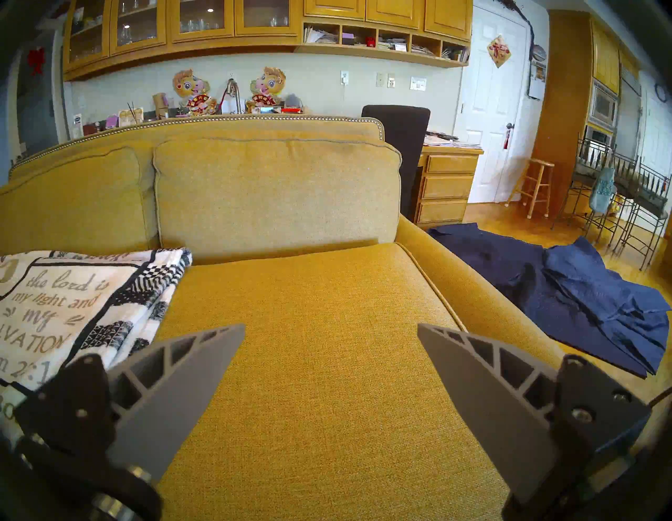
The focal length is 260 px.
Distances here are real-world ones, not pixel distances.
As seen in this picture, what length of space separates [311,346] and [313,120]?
736mm

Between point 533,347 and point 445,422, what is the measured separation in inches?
8.56

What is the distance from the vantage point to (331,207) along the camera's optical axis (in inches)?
24.39

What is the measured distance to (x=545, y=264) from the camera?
67.07 inches

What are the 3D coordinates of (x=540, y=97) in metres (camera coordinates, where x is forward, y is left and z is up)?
(2.328, -2.346, 1.801)

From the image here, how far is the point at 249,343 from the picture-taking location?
0.32 metres

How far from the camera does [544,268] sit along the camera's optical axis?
5.440 ft

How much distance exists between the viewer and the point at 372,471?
201 millimetres

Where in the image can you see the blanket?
(72, 310)

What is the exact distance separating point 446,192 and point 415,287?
6.023 feet

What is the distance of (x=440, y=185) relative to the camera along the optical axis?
195.1 cm

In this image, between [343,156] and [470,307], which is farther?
[343,156]

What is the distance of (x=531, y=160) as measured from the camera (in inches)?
99.82

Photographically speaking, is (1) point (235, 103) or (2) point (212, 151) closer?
(2) point (212, 151)

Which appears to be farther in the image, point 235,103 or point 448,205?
point 448,205

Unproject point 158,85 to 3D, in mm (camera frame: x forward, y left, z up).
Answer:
(1647, 1311, 1304)

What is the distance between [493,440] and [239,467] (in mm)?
230

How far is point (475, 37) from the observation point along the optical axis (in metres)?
1.93
